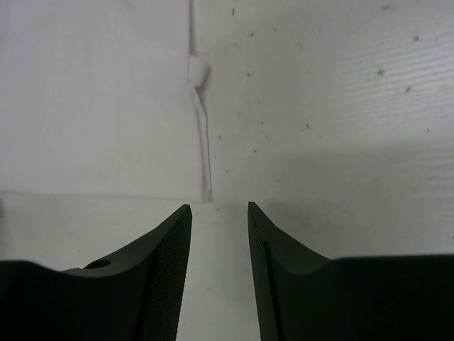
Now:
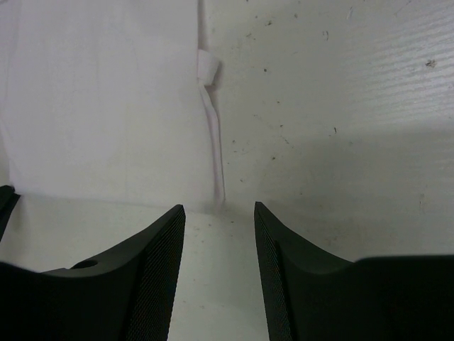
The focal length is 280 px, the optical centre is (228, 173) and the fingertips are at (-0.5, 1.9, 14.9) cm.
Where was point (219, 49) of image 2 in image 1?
[208, 55]
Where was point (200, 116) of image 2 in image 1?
[190, 115]
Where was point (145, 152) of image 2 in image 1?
[137, 149]
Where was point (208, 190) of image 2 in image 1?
[197, 183]
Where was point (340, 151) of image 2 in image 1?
[313, 145]
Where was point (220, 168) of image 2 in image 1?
[208, 161]
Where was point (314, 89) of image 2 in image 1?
[290, 91]
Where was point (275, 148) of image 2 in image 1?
[256, 142]
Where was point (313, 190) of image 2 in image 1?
[289, 178]
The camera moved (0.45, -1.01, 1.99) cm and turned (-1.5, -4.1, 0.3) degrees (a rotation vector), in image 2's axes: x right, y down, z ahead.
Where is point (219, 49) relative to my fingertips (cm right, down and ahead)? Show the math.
Match in image 1: (208, 55)
Lens distortion: small
With the camera's turn undone = (208, 55) rotated by (1.5, 4.1, -0.3) degrees = (227, 47)
Disparity in x = 227 − 219 = 8 px, too small to triangulate
Depth ≈ 16.3 cm
Right of the camera = (x − centre x) × depth ÷ focal length = (219 − 228) × 16.3 ÷ 280 = -0.5 cm
Down from the camera = (y − centre y) × depth ÷ focal length = (49 − 173) × 16.3 ÷ 280 = -7.2 cm
Offset = (right, down, depth) − fingertips = (-0.5, -7.2, 16.3) − (-0.5, 1.9, 14.9) = (0.0, -9.1, 1.4) cm
Between the fingers? no
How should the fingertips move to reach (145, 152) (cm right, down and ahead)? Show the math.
Match in image 1: (137, 149)
Lens distortion: small
With the camera's turn undone = (137, 149) rotated by (1.5, 4.1, -0.3) degrees = (158, 143)
Disparity in x = 158 − 145 = 13 px
Pixels from centre = 158 − 228 = -70 px
Depth = (focal length × move right − pixels from centre × move ahead) ÷ disparity = (280 × 0.45 − (-70) × 1.99) ÷ 13 = (126 − (-139.3)) ÷ 13 = 265.3 ÷ 13 = 20.4 cm
Right of the camera = (x − centre x) × depth ÷ focal length = (145 − 228) × 20.4 ÷ 280 = -6.0 cm
Down from the camera = (y − centre y) × depth ÷ focal length = (152 − 173) × 20.4 ÷ 280 = -1.5 cm
Offset = (right, down, depth) − fingertips = (-6.0, -1.5, 20.4) − (-0.5, 1.9, 14.9) = (-5.5, -3.4, 5.5) cm
Between the fingers? no
